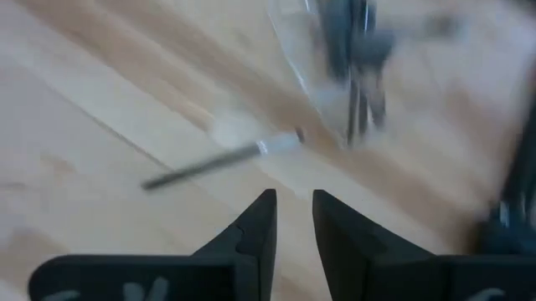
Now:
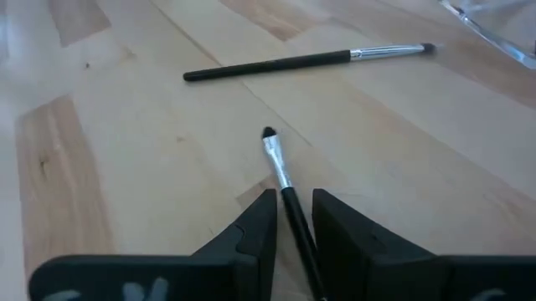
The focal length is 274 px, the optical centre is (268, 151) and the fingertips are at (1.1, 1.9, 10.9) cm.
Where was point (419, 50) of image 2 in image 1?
[296, 139]
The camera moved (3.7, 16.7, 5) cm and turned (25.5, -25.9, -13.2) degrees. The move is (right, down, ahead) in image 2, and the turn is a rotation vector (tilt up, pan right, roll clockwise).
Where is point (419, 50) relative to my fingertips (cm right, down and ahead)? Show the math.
In image 1: (296, 139)
Lens distortion: small
With the camera's turn undone = (296, 139) rotated by (-25.5, 25.9, 13.2) degrees = (435, 305)
Shift in y = 305 − 50 = 255 px
Pixels from centre = 305 − 151 = 154 px
Depth = (focal length × move down − pixels from centre × move ahead) / shift = (274 × 16.7 − 154 × 5) / 255 = (4575.8 − 770) / 255 = 3805.8 / 255 = 14.9 cm
Right of the camera = (x − centre x) × depth / focal length = (419 − 268) × 14.9 / 274 = 8.2 cm
Down from the camera = (y − centre y) × depth / focal length = (50 − 151) × 14.9 / 274 = -5.5 cm
From the fingertips = (right, down, depth) − fingertips = (8.2, -5.5, 14.9) − (1.1, 1.9, 10.9) = (7.1, -7.4, 4.0) cm
If I closed now, would that point be between the fingertips? no
